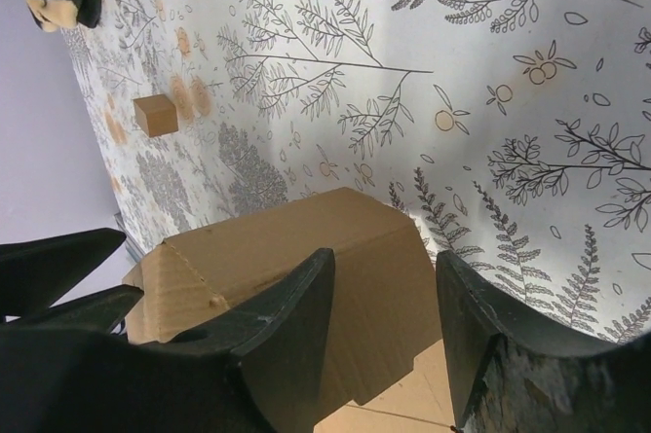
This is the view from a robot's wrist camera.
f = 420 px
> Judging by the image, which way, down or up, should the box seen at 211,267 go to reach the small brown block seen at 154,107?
up
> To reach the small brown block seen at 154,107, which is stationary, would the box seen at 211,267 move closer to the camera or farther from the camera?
farther
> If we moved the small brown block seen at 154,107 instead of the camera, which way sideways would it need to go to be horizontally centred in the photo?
right
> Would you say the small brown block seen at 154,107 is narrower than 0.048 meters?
yes
